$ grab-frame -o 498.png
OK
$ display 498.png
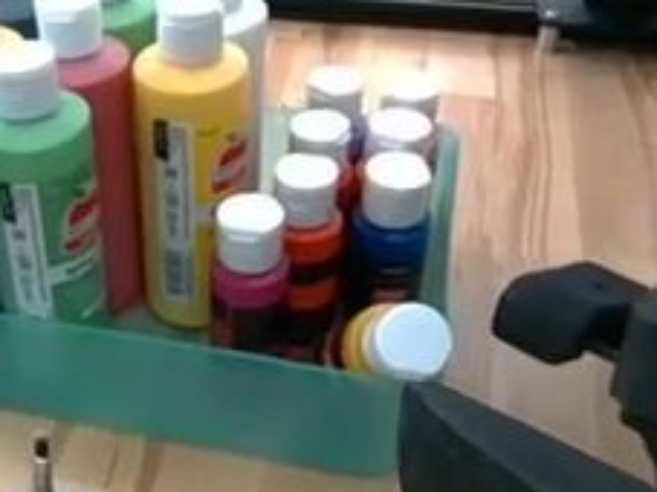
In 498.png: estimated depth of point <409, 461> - 4 inches
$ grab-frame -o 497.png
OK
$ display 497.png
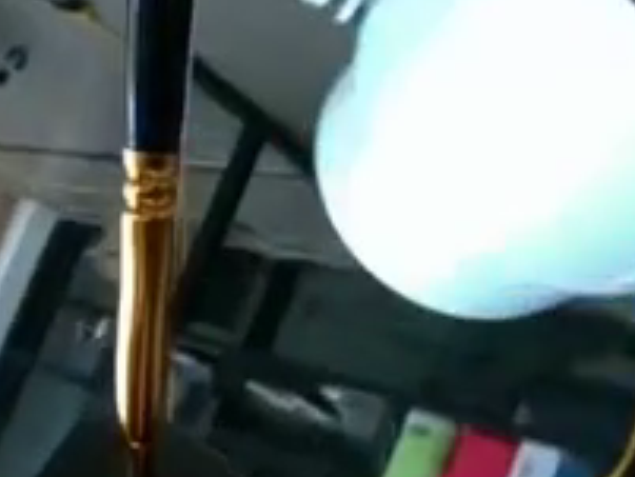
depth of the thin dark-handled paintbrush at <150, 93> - 4 inches
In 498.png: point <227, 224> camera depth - 15 inches
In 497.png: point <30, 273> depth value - 205 inches
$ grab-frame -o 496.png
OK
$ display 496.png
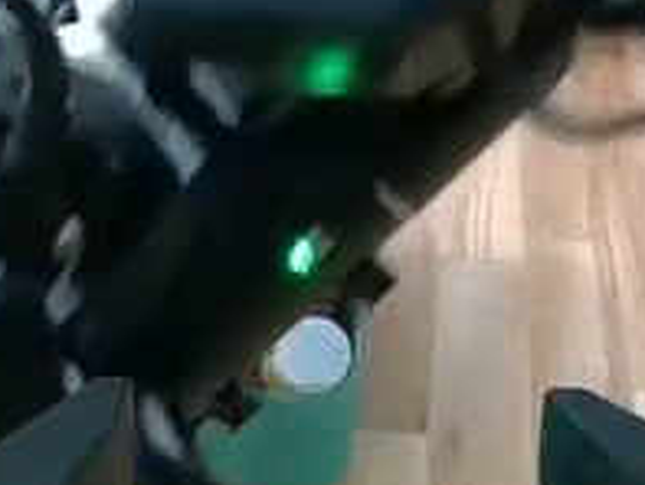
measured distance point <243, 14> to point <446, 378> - 14 inches
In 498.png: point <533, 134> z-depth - 24 inches
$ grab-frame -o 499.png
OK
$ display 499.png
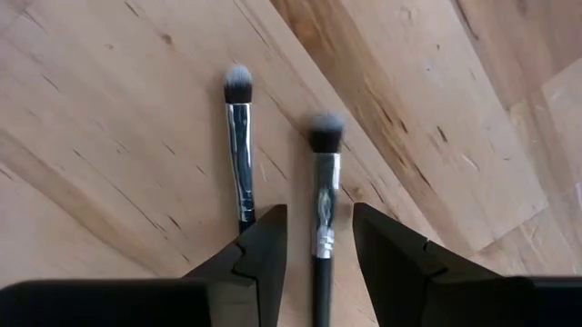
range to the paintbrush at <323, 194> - 4 inches
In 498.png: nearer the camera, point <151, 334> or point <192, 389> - point <192, 389>
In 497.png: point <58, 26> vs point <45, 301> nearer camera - point <58, 26>
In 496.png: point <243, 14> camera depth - 6 inches
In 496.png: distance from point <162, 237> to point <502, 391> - 12 inches
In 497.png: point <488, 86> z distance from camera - 8 inches
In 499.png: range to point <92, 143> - 4 inches
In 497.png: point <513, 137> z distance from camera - 8 inches
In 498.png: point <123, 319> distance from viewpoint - 18 inches
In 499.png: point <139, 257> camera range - 4 inches
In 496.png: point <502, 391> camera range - 19 inches
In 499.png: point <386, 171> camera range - 4 inches
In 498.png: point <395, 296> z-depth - 17 inches
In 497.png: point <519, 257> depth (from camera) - 9 inches
